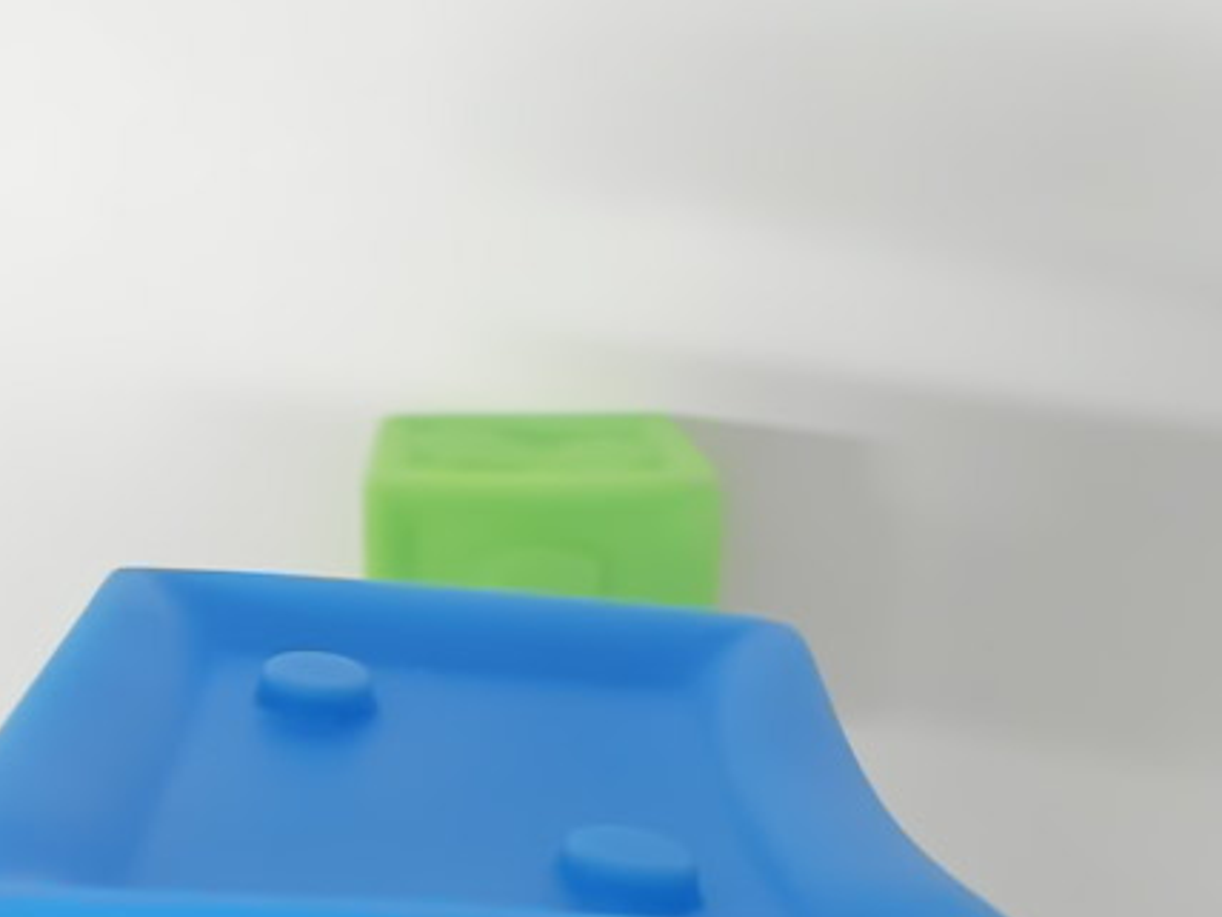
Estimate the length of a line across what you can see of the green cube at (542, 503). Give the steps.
Actual size ≈ 5.3 cm
Edge pixels: (363, 494), (720, 513)
Size in the image = √((720 - 363)² + (513 - 494)²) = 358 px
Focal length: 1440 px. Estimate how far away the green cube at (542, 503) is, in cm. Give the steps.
Distance from the camera = focal length · actual size / size in the image = 1440 · 5.3 / 358 = 21.3 cm
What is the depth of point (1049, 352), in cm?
25.8
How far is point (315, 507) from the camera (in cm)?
26.6
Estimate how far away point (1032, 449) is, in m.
0.263
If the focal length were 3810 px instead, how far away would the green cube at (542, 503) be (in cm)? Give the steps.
Distance from the camera = focal length · actual size / size in the image = 3810 · 5.3 / 358 = 56.4 cm
